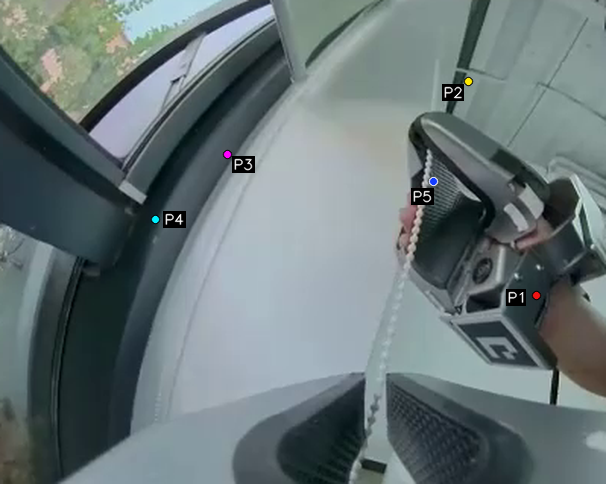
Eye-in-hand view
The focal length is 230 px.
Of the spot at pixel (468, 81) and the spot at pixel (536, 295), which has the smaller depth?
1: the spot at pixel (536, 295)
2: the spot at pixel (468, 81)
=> 1
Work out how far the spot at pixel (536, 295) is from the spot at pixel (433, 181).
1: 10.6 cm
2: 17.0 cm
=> 1
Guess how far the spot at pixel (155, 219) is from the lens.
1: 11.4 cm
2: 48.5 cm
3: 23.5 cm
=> 3
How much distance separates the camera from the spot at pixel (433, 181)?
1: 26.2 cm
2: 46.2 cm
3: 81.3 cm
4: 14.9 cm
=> 4
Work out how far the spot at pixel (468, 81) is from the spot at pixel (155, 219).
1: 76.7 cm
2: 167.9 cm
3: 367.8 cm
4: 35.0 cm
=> 2
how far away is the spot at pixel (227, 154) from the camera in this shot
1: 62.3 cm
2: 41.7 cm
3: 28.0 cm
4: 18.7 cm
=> 3
